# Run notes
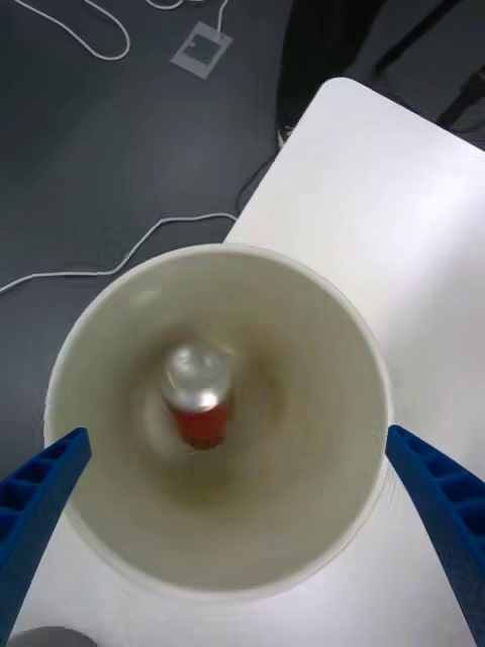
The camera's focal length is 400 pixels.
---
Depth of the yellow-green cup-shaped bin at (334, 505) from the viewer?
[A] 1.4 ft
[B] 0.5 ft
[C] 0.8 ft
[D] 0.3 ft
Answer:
C
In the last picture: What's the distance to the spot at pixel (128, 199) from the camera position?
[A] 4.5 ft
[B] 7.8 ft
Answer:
A
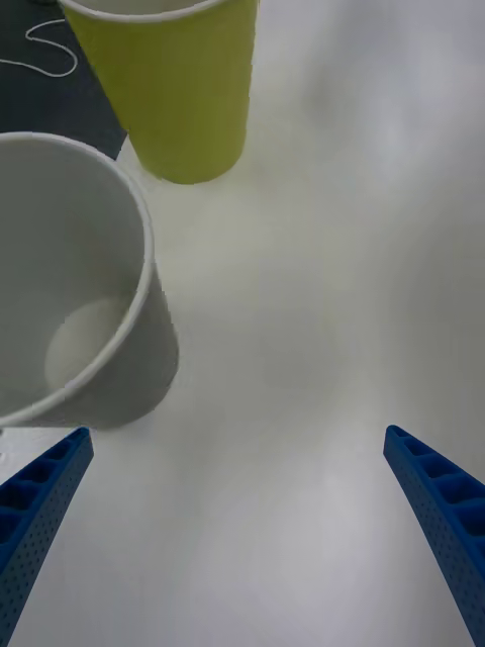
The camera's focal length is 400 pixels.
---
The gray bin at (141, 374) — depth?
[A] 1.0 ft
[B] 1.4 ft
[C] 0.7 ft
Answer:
A
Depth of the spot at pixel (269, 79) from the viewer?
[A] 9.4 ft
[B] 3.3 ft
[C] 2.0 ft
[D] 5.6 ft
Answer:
C
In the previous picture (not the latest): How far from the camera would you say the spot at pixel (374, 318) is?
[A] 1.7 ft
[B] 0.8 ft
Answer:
A
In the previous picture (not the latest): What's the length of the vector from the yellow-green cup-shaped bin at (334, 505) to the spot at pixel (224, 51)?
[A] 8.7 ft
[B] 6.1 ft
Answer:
B
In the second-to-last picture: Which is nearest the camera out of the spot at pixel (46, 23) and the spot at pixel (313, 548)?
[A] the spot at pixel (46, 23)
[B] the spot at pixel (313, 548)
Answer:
B
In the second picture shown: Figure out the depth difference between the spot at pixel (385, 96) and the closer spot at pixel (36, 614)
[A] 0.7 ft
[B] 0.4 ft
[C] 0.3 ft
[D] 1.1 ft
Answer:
A
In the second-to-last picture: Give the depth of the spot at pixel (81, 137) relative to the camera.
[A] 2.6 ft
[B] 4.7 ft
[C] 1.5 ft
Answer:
B
